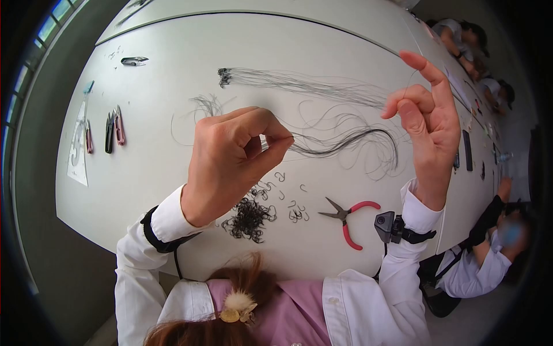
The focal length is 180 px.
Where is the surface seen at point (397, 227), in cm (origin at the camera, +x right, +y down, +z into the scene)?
(18.4, 8.5, 20.7)

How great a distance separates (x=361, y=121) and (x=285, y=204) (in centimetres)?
21.8

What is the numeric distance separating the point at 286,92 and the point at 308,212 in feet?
0.696

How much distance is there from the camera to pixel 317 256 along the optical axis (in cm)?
28.0

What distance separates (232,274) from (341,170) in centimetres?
24.6

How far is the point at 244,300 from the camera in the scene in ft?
0.499

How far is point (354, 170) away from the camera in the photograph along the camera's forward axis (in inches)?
11.82

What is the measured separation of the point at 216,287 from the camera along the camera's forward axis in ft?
0.665

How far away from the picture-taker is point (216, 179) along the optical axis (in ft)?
0.420

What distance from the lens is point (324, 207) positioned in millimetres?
287

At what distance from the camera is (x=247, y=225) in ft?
0.885

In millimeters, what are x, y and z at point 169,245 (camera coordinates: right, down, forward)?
(-126, 92, 172)

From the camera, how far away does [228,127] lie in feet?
0.380

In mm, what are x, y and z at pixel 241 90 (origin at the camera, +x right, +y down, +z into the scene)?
(-57, -140, 289)

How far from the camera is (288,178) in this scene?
0.285 metres
